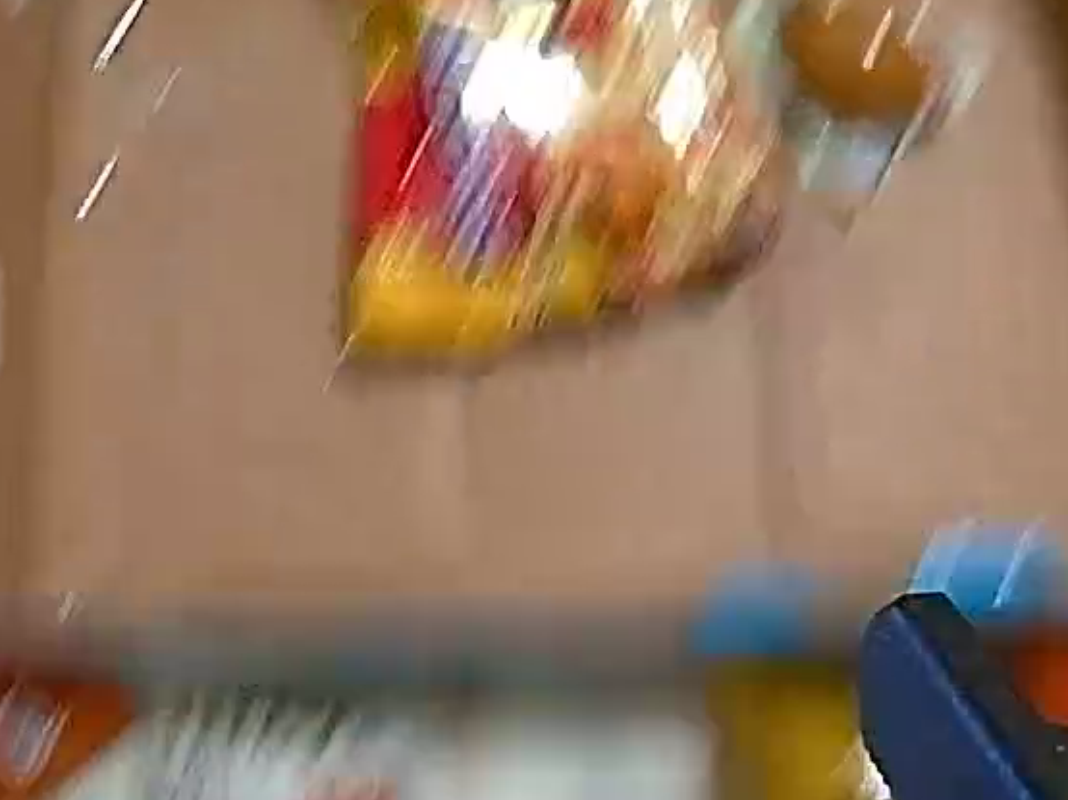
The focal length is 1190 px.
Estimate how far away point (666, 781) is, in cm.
28.5
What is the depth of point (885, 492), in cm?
28.8
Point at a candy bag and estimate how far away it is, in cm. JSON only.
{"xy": [563, 135], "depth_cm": 29.8}
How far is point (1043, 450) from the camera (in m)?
0.288
